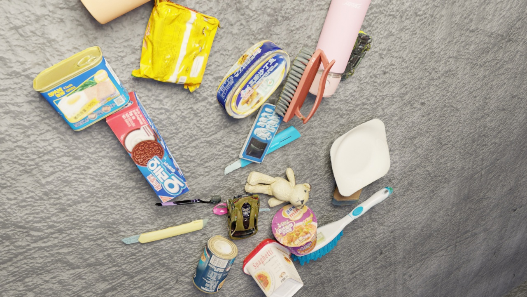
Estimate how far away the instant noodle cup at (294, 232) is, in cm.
93.5
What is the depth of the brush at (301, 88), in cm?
68.3
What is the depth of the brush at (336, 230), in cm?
101.4
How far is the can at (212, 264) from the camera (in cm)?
87.7
